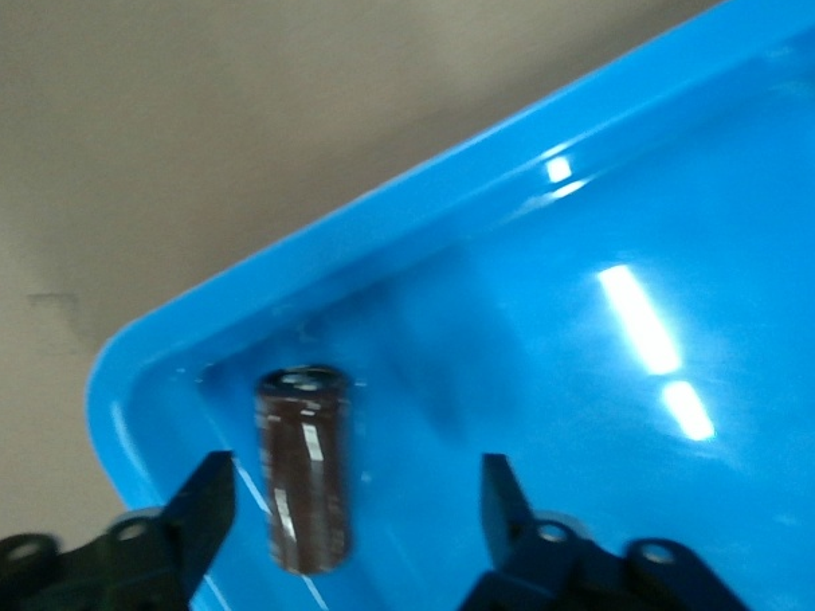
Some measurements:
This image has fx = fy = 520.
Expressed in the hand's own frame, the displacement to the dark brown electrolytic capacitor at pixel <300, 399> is 0.5 in to the left, 1.4 in up and 0.8 in back.
